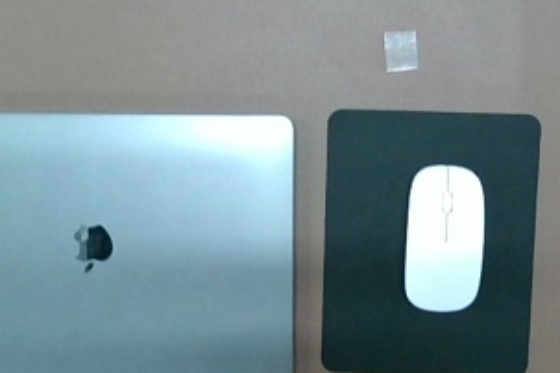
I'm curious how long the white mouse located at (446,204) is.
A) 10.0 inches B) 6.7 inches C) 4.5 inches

C

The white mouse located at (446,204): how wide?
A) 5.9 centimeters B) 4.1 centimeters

A

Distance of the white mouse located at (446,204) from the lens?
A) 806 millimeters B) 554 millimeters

B

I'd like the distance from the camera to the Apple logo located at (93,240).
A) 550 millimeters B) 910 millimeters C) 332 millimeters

A

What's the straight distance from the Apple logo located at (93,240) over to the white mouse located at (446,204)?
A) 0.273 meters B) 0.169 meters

A

